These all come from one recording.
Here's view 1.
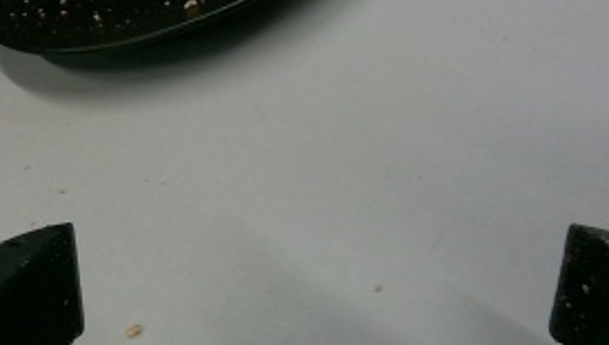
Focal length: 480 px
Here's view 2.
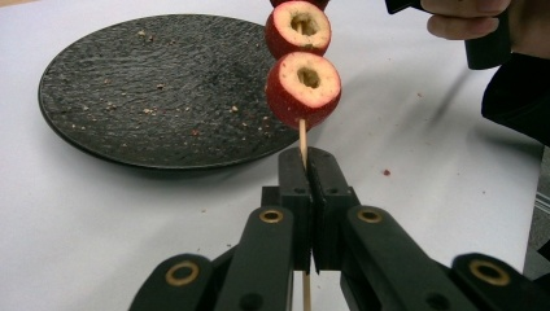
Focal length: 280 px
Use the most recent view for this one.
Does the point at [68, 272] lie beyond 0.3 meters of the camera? No.
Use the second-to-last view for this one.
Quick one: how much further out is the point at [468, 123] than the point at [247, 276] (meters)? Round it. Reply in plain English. 0.02 meters more distance.
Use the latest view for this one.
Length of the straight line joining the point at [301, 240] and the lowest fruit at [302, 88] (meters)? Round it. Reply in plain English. About 0.05 meters.
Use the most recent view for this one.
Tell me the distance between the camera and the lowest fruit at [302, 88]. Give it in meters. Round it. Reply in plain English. I'd say 0.09 meters.
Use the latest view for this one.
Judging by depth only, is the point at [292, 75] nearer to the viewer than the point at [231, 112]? Yes.
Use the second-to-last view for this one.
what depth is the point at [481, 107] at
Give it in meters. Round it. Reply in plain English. Somewhere near 0.16 meters.
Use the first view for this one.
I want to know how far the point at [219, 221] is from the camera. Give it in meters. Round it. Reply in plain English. Its depth is about 0.15 meters.
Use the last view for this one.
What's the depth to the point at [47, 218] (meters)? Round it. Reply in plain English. Roughly 0.15 meters from the viewpoint.
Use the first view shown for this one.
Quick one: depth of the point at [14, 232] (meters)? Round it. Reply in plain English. Depth: 0.16 meters.
